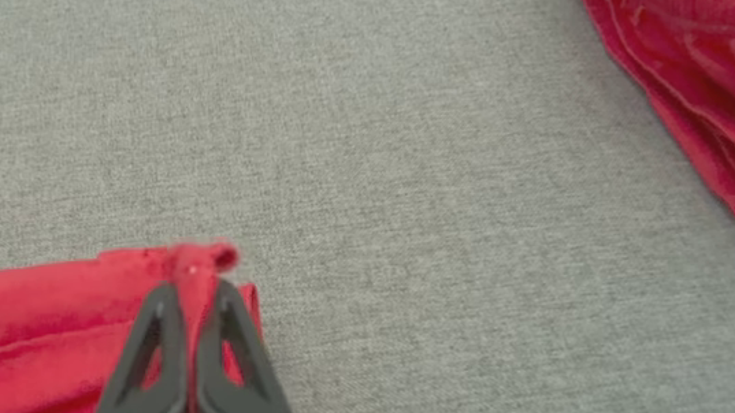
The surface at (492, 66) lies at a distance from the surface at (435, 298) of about 0.10 m.
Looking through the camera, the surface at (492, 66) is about 0.26 m away.
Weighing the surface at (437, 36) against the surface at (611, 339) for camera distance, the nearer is the surface at (611, 339).
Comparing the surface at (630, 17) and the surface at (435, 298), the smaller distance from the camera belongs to the surface at (435, 298).
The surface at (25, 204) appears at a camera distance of 0.20 m.
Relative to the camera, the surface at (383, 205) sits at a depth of 0.21 m.
